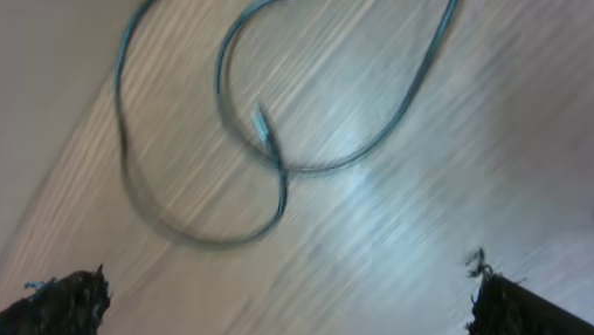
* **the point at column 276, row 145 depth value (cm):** 32
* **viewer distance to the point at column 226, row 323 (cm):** 35
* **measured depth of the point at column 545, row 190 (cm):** 25
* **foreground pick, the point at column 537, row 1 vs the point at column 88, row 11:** point at column 537, row 1
